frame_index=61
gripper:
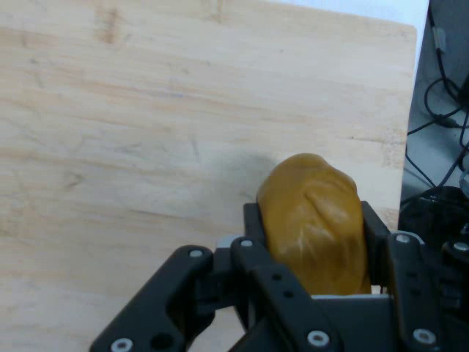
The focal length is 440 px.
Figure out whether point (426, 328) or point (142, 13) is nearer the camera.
point (426, 328)

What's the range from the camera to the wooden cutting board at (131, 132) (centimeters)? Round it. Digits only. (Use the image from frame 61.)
26

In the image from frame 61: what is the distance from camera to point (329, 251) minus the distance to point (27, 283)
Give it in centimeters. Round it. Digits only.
-8

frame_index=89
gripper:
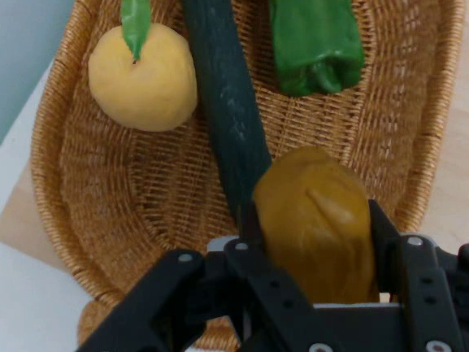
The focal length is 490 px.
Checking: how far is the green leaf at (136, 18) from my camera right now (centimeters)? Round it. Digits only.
34

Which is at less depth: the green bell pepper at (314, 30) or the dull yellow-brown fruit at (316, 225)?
dull yellow-brown fruit

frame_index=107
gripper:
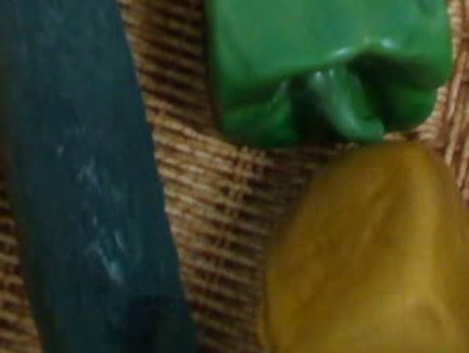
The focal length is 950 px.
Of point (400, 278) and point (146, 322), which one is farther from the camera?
point (400, 278)

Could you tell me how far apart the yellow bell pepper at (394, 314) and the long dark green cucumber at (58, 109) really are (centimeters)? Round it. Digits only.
9

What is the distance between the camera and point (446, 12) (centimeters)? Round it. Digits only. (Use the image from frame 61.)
95

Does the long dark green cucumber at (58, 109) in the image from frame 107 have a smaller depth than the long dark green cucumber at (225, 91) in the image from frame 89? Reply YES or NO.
YES

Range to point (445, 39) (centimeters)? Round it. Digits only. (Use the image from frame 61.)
94

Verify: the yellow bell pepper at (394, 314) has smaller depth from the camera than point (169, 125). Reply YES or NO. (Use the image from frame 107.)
YES

